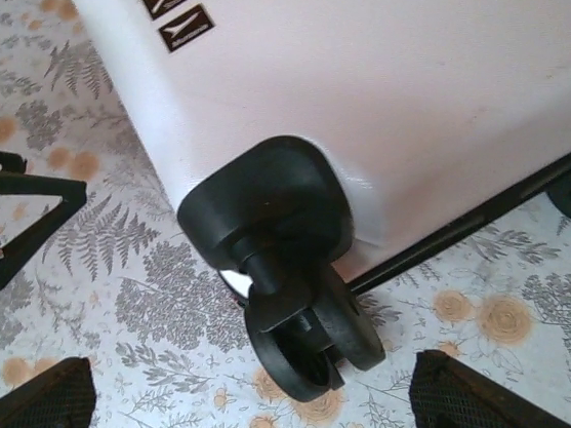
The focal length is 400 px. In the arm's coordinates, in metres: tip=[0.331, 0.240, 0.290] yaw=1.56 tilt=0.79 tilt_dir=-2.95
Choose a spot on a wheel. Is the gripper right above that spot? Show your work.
Wheel: at (310, 338)
Spot straight below the gripper: (293, 368)
Error right in the picture ~ 0.008 m
Error up in the picture ~ 0.013 m
Picture right, in the arm's axes = (cos(yaw), sin(yaw)) = (cos(1.56), sin(1.56)) = (0.011, 1.000)
Picture up, in the arm's axes = (-sin(yaw), cos(yaw)) = (-1.000, 0.011)
Move = error right * picture right + error up * picture up = 0.008 * (0.011, 1.000) + 0.013 * (-1.000, 0.011) = (-0.013, 0.008) m
New position = tip + move = (0.331, 0.240) + (-0.013, 0.008) = (0.318, 0.248) m
Distance to move = sqrt((-0.013)**2 + 0.008**2) = 0.015 m
Lined up (within 0.02 m)? 0.015 < 0.02, so yes
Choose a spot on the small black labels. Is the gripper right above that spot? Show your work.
Small black labels: at (184, 32)
Spot straight below the gripper: (293, 368)
Error right in the picture ~ -0.045 m
Error up in the picture ~ 0.168 m
Picture right, in the arm's axes = (cos(yaw), sin(yaw)) = (cos(1.56), sin(1.56)) = (0.011, 1.000)
Picture up, in the arm's axes = (-sin(yaw), cos(yaw)) = (-1.000, 0.011)
Move = error right * picture right + error up * picture up = -0.045 * (0.011, 1.000) + 0.168 * (-1.000, 0.011) = (-0.168, -0.043) m
New position = tip + move = (0.331, 0.240) + (-0.168, -0.043) = (0.163, 0.197) m
Distance to move = sqrt((-0.168)**2 + (-0.043)**2) = 0.173 m
Lined up (within 0.02 m)? 0.173 >= 0.02, so no
